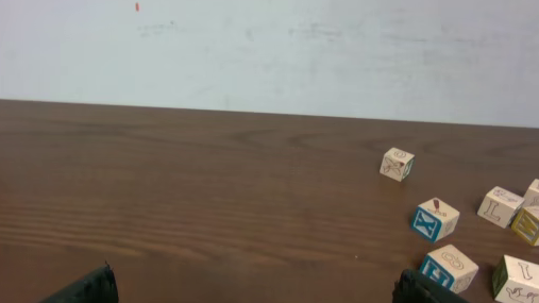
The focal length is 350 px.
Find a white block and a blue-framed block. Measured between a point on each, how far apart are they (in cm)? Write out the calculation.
White block: at (501, 205), depth ≈ 37.1 cm
Blue-framed block: at (427, 223), depth ≈ 35.0 cm
Offset in the image plane ≈ 9.2 cm
Depth offset = 37.1 - 35.0 = 2.1 cm
Distance = √(offset in the image plane² + depth offset²) = √(9.2² + 2.1²) = 9.4 cm
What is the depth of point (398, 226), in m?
0.371
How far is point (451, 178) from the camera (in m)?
0.462
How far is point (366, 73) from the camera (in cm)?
58.5
